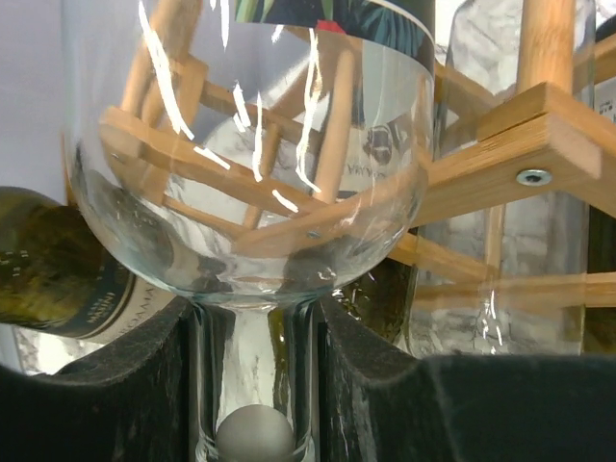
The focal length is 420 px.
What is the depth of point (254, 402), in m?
0.108
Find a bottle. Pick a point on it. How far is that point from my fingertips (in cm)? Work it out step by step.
Where the fingertips would meet: pixel (259, 286), depth ≈ 14.9 cm
Bottle: pixel (21, 269), depth ≈ 21.2 cm
Forward = object depth - fingertip depth = 21.2 - 14.9 = 6.3 cm
Right of the fingertips ≈ -12.4 cm
Down from the fingertips ≈ -0.1 cm
Total distance = √(forward² + right² + down²) = √(6.3² + (-12.4)² + (-0.1)²) = 13.9 cm
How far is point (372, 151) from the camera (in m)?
0.097
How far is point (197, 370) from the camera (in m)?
0.109
